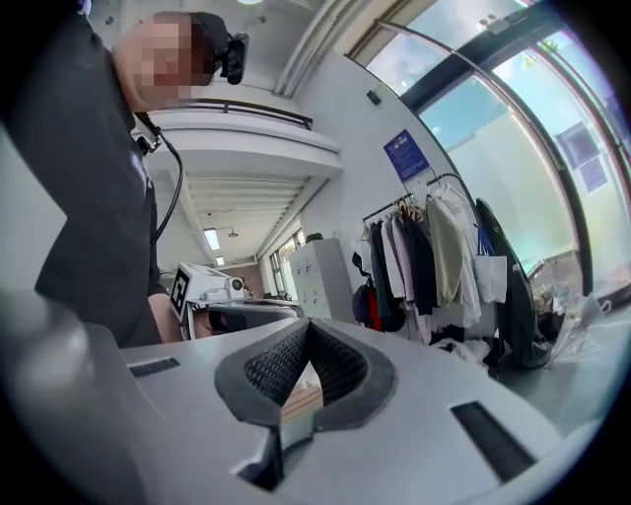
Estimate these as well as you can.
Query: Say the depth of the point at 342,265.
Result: 7 ft
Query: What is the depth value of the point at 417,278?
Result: 3 ft
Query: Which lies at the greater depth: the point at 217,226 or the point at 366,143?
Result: the point at 217,226
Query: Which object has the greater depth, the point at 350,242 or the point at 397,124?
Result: the point at 350,242
